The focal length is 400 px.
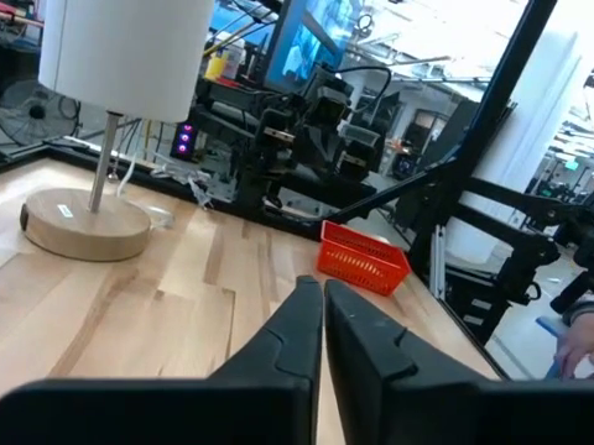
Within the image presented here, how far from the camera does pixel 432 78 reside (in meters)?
4.459

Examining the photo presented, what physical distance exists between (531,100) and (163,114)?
14.083 feet

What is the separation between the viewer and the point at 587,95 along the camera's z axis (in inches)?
158.91

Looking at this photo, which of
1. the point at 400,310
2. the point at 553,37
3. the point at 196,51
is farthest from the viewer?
the point at 553,37

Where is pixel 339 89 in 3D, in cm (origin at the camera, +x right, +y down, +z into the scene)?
(6.5, -20.5, 62.2)

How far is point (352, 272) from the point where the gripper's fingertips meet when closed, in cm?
56.2

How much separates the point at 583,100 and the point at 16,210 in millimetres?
4950

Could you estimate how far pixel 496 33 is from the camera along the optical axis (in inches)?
172.13

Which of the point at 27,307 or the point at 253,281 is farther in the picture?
the point at 253,281

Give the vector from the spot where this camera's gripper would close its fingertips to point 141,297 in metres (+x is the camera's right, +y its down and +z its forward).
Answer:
(-0.169, 0.058, 0.302)

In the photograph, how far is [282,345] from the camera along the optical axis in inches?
2.71

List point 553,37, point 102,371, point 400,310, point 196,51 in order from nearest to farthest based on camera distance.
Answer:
point 102,371 → point 196,51 → point 400,310 → point 553,37

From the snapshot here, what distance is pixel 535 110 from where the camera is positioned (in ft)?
12.570

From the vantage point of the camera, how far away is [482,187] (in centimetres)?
83.7

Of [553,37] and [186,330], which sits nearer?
[186,330]

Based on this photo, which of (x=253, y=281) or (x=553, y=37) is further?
(x=553, y=37)

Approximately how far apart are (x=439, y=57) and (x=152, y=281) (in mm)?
4810

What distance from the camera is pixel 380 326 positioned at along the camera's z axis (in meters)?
0.077

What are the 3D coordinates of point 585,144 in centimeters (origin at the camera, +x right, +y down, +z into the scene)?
(289.2, -78.7, 405.8)

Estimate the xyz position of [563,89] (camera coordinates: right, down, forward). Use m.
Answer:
(2.455, -1.227, 3.733)

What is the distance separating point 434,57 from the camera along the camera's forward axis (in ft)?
14.839

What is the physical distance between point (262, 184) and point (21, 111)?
316.0cm

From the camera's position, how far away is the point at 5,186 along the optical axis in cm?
52.3

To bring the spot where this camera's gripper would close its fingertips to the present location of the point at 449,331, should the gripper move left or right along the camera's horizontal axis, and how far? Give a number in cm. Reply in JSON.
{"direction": "right", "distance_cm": 22.6}

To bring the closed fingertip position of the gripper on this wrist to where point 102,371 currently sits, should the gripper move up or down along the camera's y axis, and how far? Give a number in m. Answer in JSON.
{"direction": "down", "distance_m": 0.099}

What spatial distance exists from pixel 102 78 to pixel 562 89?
4.392 m

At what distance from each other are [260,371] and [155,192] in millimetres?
688
